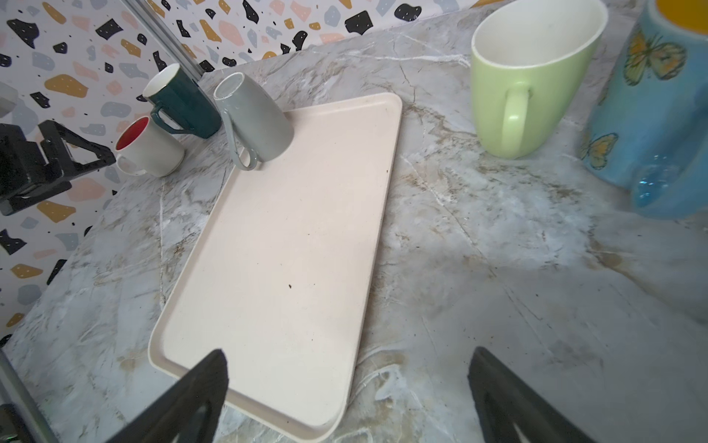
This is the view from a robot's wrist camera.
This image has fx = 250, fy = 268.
Operator: If you numbered the pale grey mug at (256, 123) and the white mug at (148, 150) from left to right, which would get number 1: the white mug at (148, 150) or the pale grey mug at (256, 123)?
Robot: the white mug
Operator: If a lid made to fit the tray at (269, 296) were put over the white mug at (148, 150), would it be too small?
Robot: no
Operator: In a camera frame with z pointing forward, is the z-offset from the white mug at (148, 150) to the blue butterfly mug at (640, 106) negative or positive?
Robot: negative
Operator: Rotate the picture 90 degrees clockwise. Does the lime-green mug at (534, 43) end up above or below the pale grey mug at (256, 123)?
Robot: below
Operator: Which direction, right or left as seen by the camera, moves the white mug at (148, 150) horizontally farther from the blue butterfly mug at (640, 106)?
Robot: left
